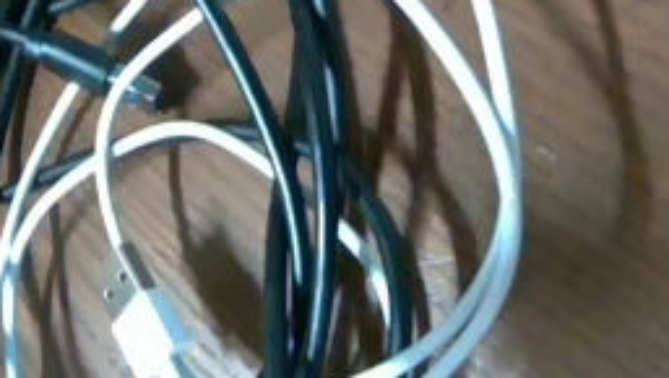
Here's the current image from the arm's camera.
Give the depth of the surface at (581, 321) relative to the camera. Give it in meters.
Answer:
0.160 m
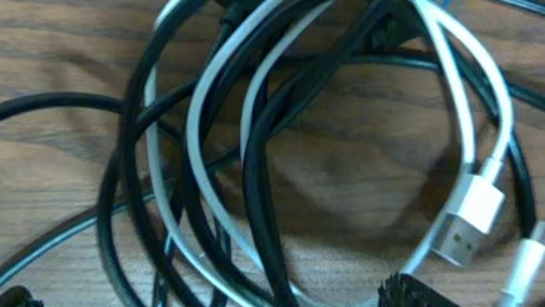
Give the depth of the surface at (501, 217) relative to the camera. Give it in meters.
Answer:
0.170 m
